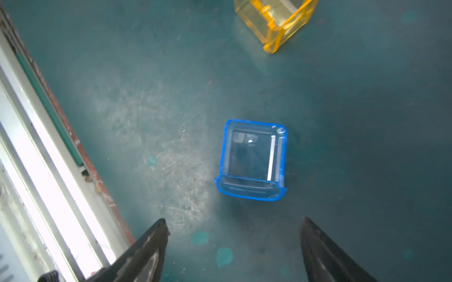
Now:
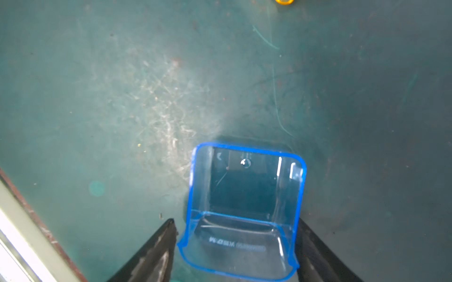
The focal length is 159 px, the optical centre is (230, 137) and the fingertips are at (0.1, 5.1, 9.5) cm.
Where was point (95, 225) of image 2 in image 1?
[146, 189]
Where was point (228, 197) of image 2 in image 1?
[241, 165]
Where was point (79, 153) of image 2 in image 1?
[142, 137]
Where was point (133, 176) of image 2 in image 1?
[177, 152]
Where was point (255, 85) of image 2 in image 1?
[256, 94]
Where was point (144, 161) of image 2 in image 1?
[186, 141]
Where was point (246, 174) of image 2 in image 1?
[252, 148]
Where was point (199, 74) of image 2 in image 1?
[222, 88]
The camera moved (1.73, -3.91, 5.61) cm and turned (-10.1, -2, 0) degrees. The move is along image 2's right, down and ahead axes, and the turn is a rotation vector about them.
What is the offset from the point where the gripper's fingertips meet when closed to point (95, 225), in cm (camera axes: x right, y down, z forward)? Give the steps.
Match in image 1: (146, 189)
Lens distortion: small
With the camera's turn undone = (146, 189) rotated by (10.1, 2, 0) degrees = (156, 159)
Disparity in y = 159 − 225 = -66 px
Pixels from centre = 159 − 137 = 22 px
Depth = (focal length × move down − pixels from centre × move ahead) / disparity = (159 × (-3.91) − 22 × 5.61) / (-66) = (-621.69 − 123.42) / (-66) = -745.11 / (-66) = 11.3 cm
Right of the camera ≈ -9.7 cm
Down from the camera ≈ 5.8 cm
From the fingertips = (right, down, depth) − fingertips = (-9.7, 5.8, 11.3) − (0.1, 5.1, 9.5) = (-9.8, 0.7, 1.8) cm
Between the fingers? no
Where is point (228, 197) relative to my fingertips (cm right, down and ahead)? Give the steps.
Match in image 1: (241, 165)
Lens distortion: small
With the camera's turn undone = (241, 165) rotated by (10.1, 2, 0) degrees = (246, 137)
Disparity in y = 137 − 197 = -60 px
Pixels from centre = 137 − 137 = 0 px
Depth = (focal length × move down − pixels from centre × move ahead) / disparity = (159 × (-3.91) − 0 × 5.61) / (-60) = (-621.69 − 0) / (-60) = -621.69 / (-60) = 10.4 cm
Right of the camera ≈ -0.1 cm
Down from the camera ≈ 3.7 cm
From the fingertips = (right, down, depth) − fingertips = (-0.1, 3.7, 10.4) − (0.1, 5.1, 9.5) = (-0.2, -1.4, 0.9) cm
Between the fingers? maybe
